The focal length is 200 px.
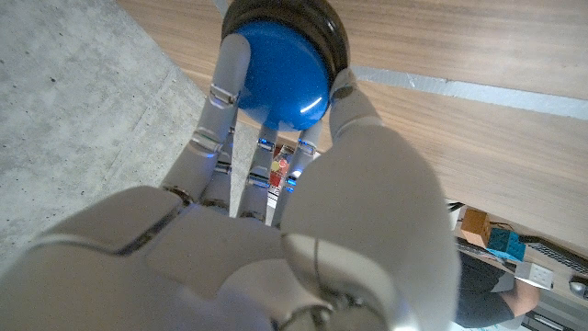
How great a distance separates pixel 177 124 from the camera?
0.468m

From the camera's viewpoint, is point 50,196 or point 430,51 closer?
point 430,51

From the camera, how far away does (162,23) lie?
305 mm

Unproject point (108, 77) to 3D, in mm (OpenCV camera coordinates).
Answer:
(-299, -141, 336)

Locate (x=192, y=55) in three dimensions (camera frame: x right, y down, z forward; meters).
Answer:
(-0.167, -0.181, 0.348)

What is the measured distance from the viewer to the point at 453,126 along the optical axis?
21.9 centimetres

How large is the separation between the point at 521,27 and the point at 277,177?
70.4 cm

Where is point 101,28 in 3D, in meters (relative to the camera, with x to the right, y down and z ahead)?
(-0.286, -0.199, 0.309)

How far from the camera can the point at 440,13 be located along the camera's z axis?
13.8 centimetres

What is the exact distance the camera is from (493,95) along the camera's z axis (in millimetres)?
169

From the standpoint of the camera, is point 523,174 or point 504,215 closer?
point 523,174

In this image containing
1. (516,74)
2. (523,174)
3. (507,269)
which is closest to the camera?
(516,74)

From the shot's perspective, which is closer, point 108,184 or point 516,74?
point 516,74

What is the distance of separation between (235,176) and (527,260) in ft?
3.202

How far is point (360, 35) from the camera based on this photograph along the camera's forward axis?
0.579ft

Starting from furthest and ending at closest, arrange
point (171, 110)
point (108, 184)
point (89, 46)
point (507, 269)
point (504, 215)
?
point (507, 269)
point (171, 110)
point (108, 184)
point (504, 215)
point (89, 46)

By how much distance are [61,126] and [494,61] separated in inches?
20.39

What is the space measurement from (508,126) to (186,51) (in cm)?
43.7

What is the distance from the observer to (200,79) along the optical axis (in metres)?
0.423

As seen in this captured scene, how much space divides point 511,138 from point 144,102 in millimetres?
541

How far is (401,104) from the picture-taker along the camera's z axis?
225 millimetres

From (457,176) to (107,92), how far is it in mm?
567

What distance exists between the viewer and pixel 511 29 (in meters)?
0.129
